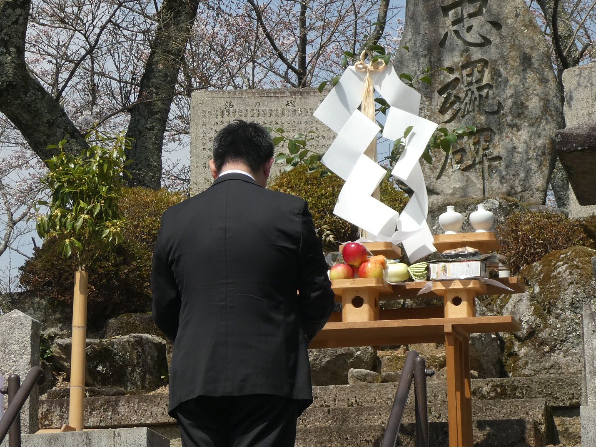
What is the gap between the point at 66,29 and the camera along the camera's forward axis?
16.4 meters

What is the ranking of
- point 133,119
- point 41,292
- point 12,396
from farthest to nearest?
1. point 133,119
2. point 41,292
3. point 12,396

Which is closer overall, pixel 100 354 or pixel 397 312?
pixel 397 312

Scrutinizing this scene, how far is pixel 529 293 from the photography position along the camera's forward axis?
27.5ft

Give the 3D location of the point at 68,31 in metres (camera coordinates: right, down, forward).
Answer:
(-3.45, -2.88, 16.60)

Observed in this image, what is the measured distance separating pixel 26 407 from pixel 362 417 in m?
1.98

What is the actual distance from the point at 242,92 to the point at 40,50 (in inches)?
176

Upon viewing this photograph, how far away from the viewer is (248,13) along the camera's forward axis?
18072 millimetres

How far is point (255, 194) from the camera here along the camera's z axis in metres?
3.86

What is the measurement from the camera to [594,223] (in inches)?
412

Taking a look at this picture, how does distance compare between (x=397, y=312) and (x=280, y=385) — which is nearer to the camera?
(x=280, y=385)

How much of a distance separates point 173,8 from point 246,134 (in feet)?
36.2

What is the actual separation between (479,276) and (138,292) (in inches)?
217

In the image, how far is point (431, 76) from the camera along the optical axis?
1237cm

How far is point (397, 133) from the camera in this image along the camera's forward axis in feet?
20.7

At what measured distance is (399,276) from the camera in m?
5.75

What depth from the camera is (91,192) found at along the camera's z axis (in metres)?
7.43

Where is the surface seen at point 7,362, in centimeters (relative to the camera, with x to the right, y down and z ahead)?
(-177, 84, 664)

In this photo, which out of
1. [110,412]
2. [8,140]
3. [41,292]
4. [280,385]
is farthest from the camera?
[8,140]

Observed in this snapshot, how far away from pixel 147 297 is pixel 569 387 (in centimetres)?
466

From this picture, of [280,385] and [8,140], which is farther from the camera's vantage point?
[8,140]

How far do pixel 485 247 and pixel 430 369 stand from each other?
8.11 feet

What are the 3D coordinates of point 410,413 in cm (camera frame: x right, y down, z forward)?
(68, 114, 647)
